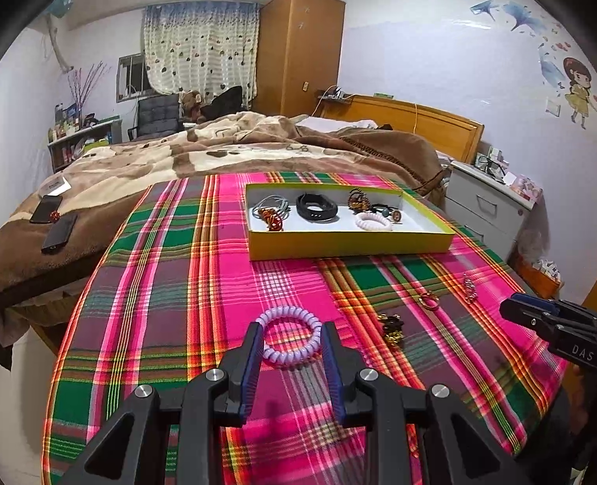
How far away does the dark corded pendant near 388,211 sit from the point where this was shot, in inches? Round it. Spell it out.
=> fourteen inches
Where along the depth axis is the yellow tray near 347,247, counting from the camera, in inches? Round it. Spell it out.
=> ten inches
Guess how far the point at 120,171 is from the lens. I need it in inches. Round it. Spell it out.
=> twenty-six inches
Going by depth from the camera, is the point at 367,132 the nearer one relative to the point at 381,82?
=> yes
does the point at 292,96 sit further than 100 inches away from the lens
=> no
